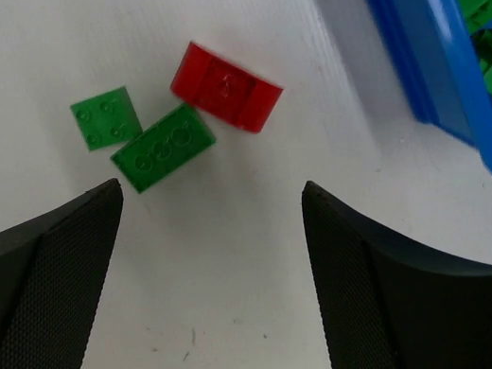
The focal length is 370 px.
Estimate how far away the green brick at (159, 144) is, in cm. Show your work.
Real size ≈ 3.1 cm
Endpoints: (149, 129), (177, 168)
Size in the image = √((177 − 149)² + (168 − 129)²) = 48 px
Depth = focal length × real size / size in the image = 370 × 3.1 / 48 = 23.9 cm
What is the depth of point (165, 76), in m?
0.23
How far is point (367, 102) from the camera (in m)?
0.23
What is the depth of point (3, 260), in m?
0.07
